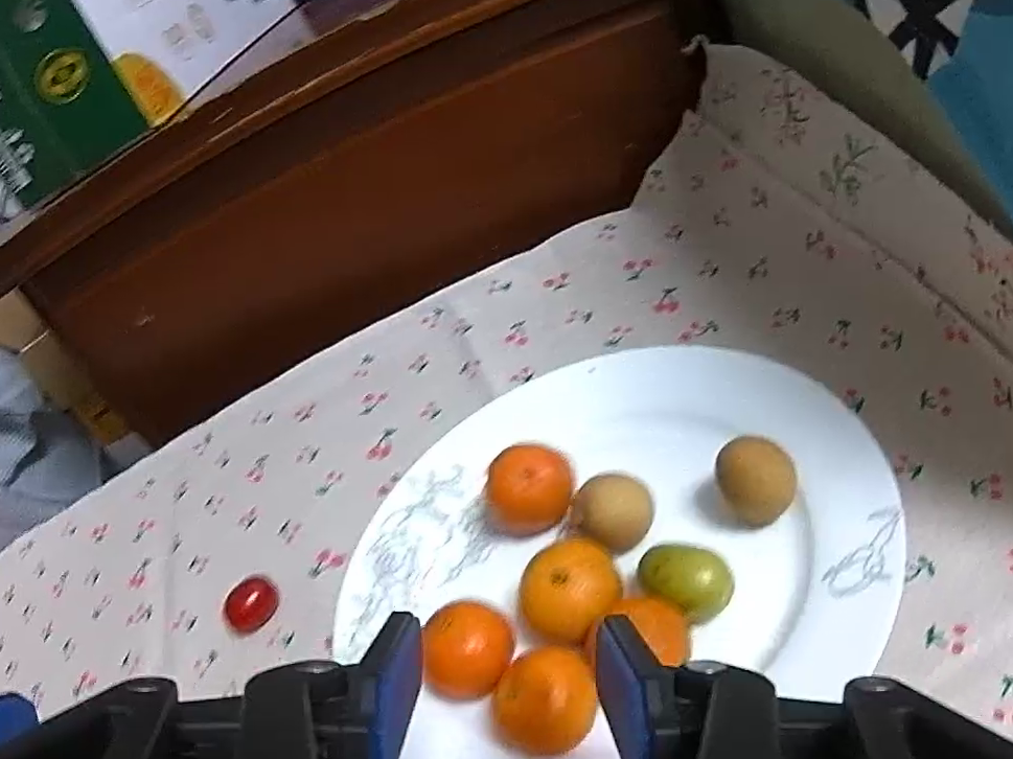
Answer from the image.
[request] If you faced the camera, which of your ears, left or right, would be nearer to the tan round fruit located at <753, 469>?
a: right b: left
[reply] b
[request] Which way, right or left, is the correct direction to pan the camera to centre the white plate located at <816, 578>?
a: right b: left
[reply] a
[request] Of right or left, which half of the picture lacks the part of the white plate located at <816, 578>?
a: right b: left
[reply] b
